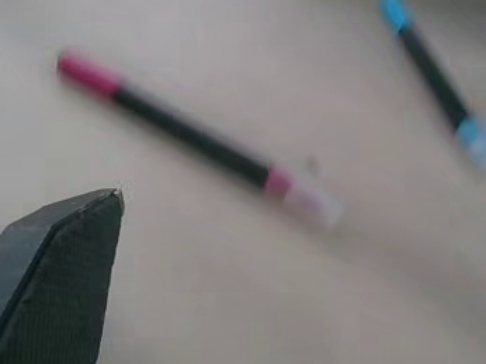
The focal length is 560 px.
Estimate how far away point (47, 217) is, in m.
0.08
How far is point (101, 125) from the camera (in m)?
0.22
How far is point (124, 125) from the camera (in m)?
0.23
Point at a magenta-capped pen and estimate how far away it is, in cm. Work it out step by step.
Pixel: (295, 190)
Endpoints: (63, 53), (340, 217)
Span in the image = sqrt((340 - 63)**2 + (217 - 53)**2) = 322 px
True span ~ 13.7 cm
Depth = focal length * true span / span in the image = 560 * 13.7 / 322 = 23.8 cm
